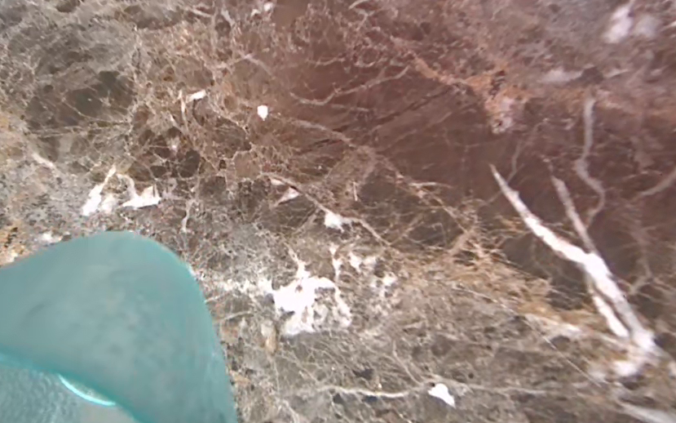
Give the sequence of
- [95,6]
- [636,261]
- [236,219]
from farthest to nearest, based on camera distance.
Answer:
[95,6] → [236,219] → [636,261]

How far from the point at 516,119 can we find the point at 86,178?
0.21 metres

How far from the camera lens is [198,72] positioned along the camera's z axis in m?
0.27

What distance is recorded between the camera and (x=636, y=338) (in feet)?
0.74

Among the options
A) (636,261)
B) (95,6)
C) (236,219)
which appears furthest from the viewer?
(95,6)

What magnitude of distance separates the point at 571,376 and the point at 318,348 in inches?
3.60

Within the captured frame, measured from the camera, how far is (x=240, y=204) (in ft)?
0.83

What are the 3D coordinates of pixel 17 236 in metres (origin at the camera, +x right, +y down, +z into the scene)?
(-0.170, 0.013, 0.268)

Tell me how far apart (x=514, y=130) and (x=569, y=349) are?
80 millimetres

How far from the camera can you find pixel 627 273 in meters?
0.23

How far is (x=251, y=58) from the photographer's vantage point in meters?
0.27

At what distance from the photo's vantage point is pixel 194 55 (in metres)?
0.27

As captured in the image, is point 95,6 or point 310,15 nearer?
point 310,15

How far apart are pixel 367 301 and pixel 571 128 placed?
0.343 ft

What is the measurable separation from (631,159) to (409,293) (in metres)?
0.10

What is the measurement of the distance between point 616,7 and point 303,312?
0.18m

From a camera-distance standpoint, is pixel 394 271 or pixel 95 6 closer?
pixel 394 271

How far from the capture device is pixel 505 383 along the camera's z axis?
228 mm

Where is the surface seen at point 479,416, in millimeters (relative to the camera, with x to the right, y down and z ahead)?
(49, 69, 228)

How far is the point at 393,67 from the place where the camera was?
25.6 cm

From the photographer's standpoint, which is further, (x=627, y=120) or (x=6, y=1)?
(x=6, y=1)

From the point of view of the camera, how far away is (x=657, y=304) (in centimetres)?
22.7

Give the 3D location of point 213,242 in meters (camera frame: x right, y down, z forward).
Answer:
(-0.059, 0.013, 0.253)
